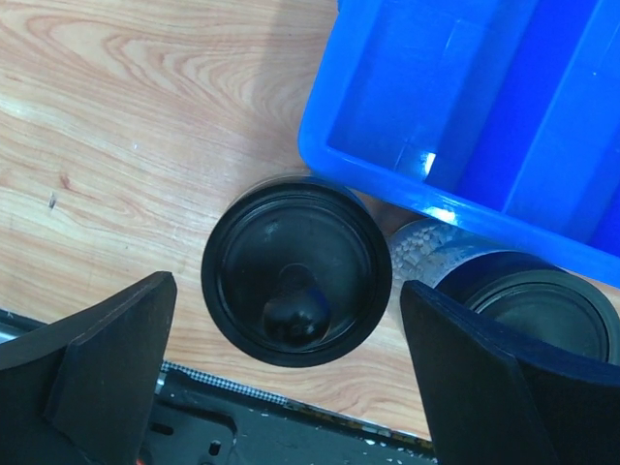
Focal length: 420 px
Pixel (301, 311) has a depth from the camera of 97 millimeters.
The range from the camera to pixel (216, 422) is 254 millimeters.
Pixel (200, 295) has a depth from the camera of 245 millimeters.
